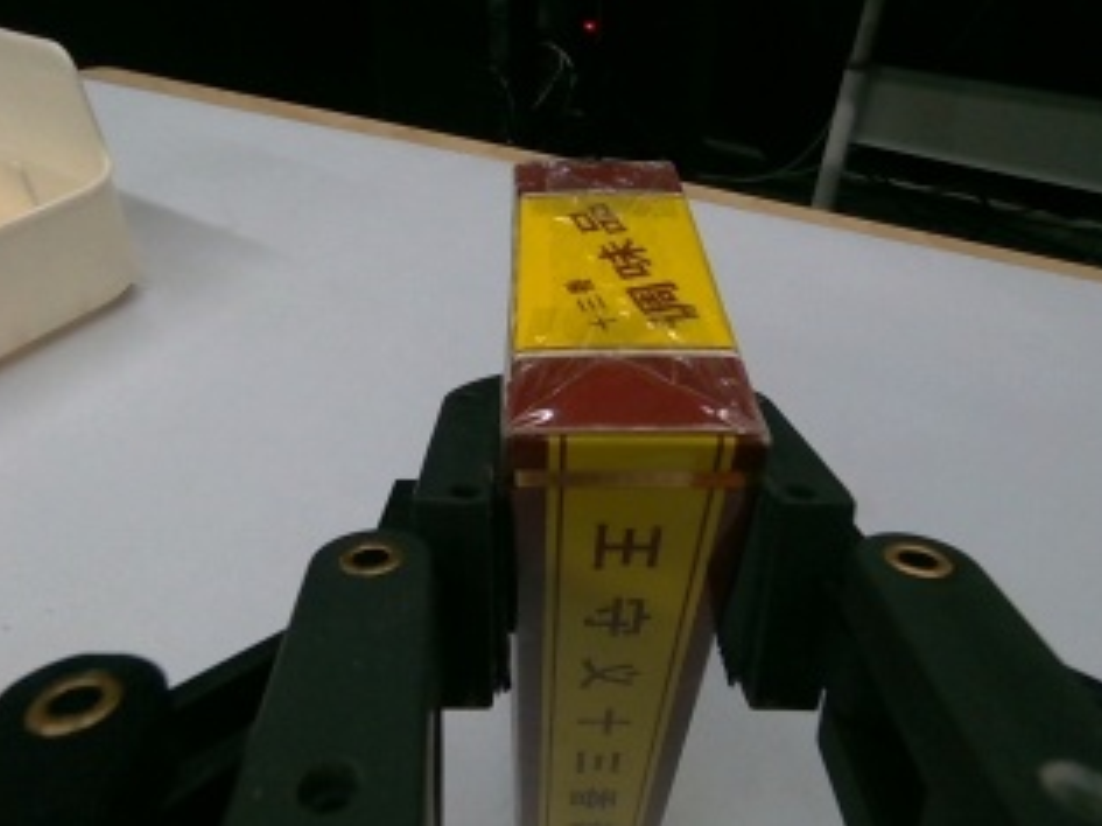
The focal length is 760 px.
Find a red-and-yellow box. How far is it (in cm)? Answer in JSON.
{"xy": [634, 432], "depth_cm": 6.9}
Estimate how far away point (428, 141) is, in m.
0.45
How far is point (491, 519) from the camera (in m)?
0.08
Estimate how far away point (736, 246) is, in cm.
34.2
